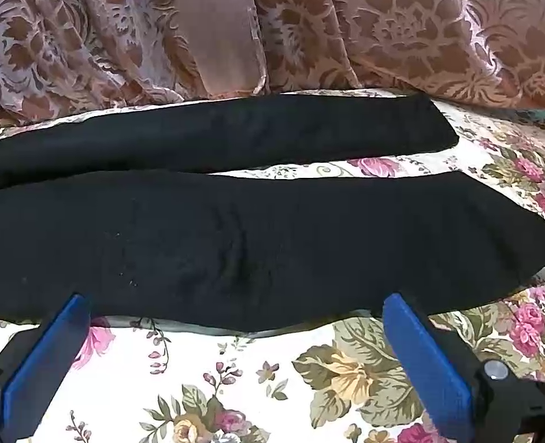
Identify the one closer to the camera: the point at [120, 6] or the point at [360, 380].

The point at [360, 380].

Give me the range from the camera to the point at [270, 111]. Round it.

45 centimeters.

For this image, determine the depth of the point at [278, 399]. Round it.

20 centimeters.

